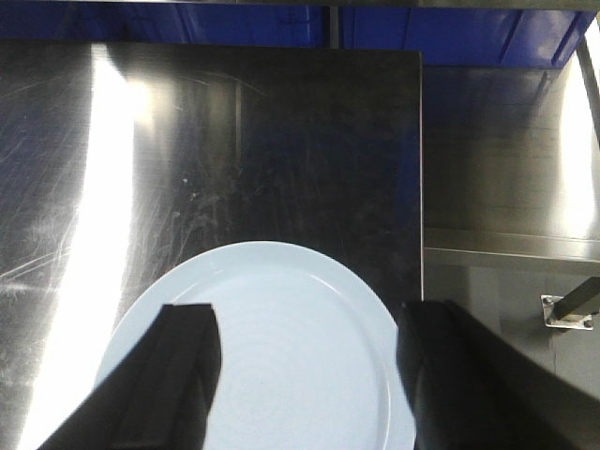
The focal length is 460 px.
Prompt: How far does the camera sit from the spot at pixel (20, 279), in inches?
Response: 13

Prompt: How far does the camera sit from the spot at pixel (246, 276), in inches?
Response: 12

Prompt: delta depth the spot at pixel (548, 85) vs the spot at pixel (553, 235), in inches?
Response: 7

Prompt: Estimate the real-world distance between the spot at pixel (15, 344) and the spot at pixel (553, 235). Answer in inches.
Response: 29

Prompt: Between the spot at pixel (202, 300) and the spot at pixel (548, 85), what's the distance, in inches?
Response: 35

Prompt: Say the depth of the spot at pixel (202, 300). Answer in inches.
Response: 12

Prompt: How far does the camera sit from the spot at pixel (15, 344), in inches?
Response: 12

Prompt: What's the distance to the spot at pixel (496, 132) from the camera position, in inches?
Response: 35

